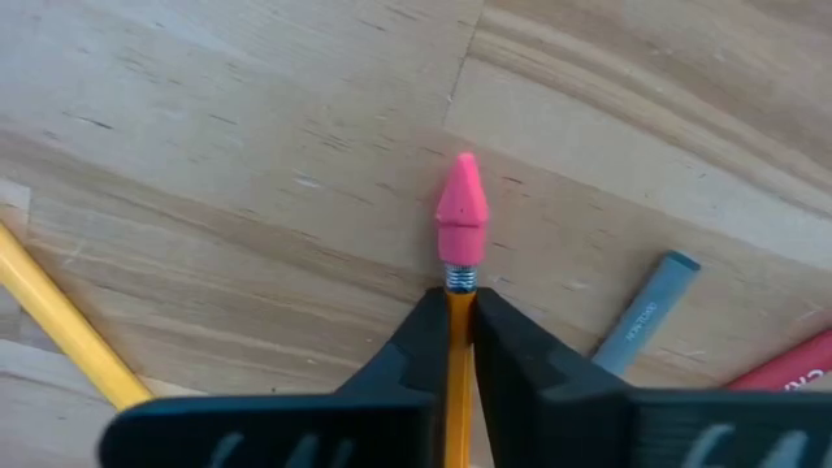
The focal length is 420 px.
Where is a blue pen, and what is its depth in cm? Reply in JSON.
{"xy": [677, 271], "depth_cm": 10.9}
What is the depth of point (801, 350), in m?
0.115
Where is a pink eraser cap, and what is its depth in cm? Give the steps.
Pixel: (463, 206)
Edges: (462, 154), (462, 264)
Size in the image = 264 - 154 = 110 px
Real size ≈ 2.6 cm
Distance from the camera = focal length * real size / size in the image = 420 * 2.6 / 110 = 9.9 cm
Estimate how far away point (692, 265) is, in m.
0.110
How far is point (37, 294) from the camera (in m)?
0.103
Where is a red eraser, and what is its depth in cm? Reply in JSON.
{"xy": [798, 365], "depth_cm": 11.4}
